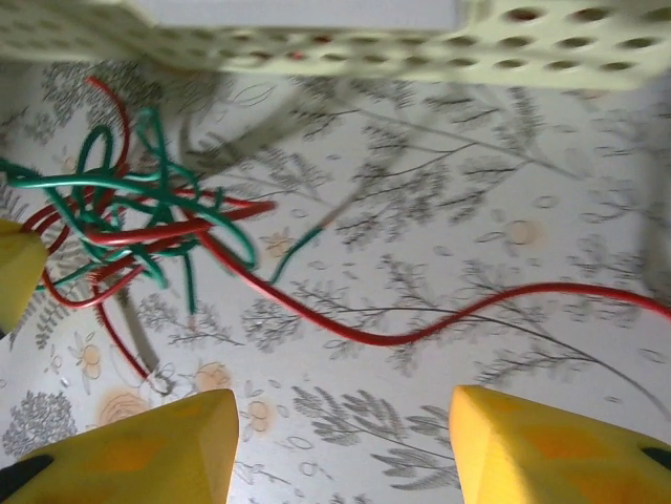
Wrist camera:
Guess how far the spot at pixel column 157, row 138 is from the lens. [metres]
0.181 metres

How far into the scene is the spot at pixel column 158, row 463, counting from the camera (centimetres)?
6.3 centimetres

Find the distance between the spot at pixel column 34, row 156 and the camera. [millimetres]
221 millimetres

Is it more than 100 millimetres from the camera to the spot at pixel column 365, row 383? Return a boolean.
true

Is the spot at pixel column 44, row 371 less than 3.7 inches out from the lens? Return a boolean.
false

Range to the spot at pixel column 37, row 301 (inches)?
8.7 inches

